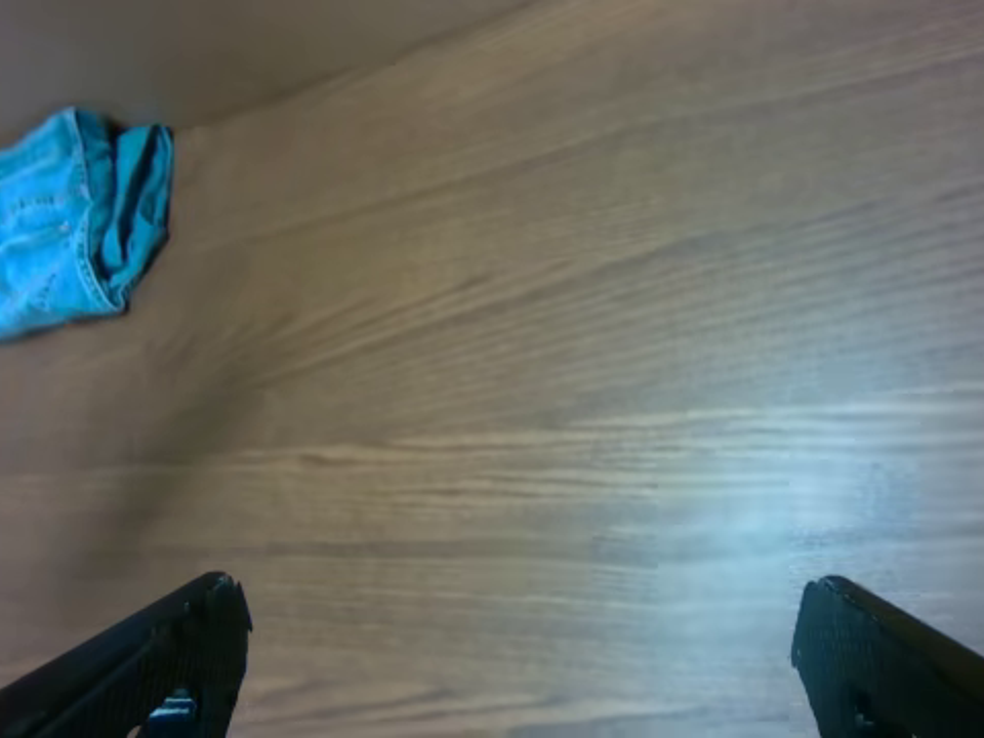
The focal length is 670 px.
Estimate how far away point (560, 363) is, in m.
0.454
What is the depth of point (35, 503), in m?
0.638
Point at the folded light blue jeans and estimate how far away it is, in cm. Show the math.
Location: (56, 226)
Edge pixels: (44, 330), (84, 112)
Apparent size = √((84 − 44)² + (330 − 112)²) = 222 px
Real size ≈ 23.2 cm
Depth = focal length × real size ÷ apparent size = 670 × 23.2 ÷ 222 = 70.0 cm
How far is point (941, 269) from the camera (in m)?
0.373
